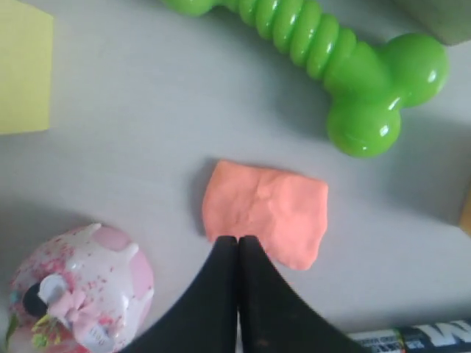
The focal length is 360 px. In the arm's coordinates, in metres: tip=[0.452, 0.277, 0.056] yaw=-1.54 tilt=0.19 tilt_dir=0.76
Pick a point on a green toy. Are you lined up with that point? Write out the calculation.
Green toy: at (372, 82)
Spot straight below the gripper: (250, 203)
Offset right in the image ~ 0.050 m
Offset up in the image ~ 0.060 m
Image right, in the arm's axes = (cos(yaw), sin(yaw)) = (cos(-1.54), sin(-1.54)) = (0.031, -1.000)
Image up, in the arm's axes = (-sin(yaw), cos(yaw)) = (1.000, 0.031)
Move = offset right * image right + offset up * image up = 0.050 * (0.031, -1.000) + 0.060 * (1.000, 0.031) = (0.062, -0.048) m
Target = tip + move = (0.452, 0.277) + (0.062, -0.048) = (0.514, 0.229) m
Distance to move = sqrt(0.062**2 + (-0.048)**2) = 0.078 m
Lined up (within 0.02 m)? 0.078 >= 0.02, so no
